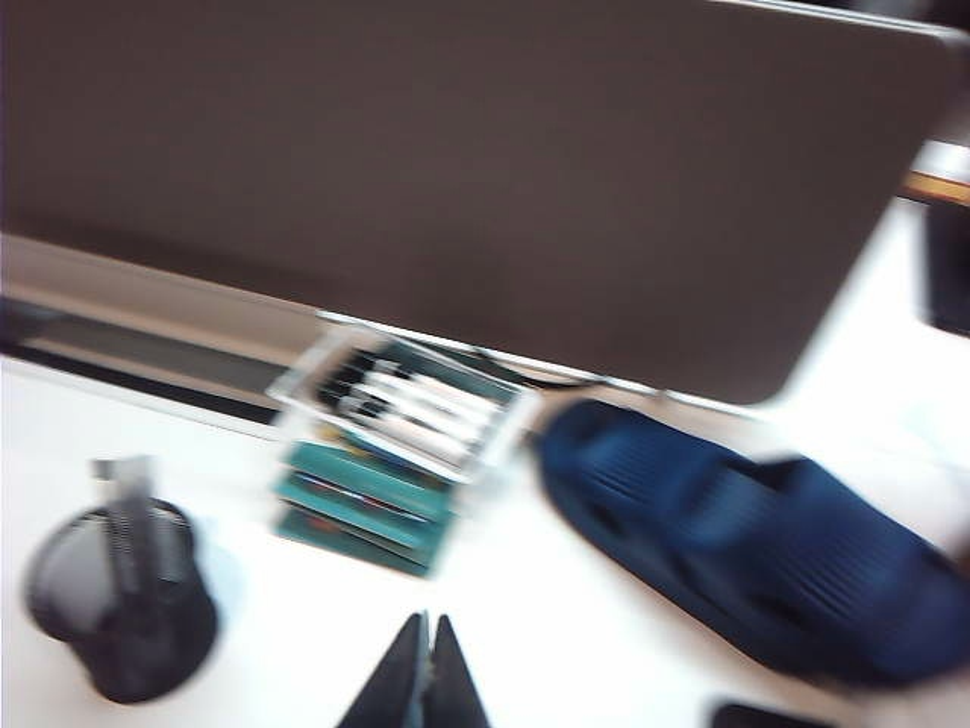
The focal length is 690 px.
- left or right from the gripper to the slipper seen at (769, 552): right
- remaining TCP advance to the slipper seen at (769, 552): 246 mm
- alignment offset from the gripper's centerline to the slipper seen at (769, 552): right: 175 mm, down: 244 mm
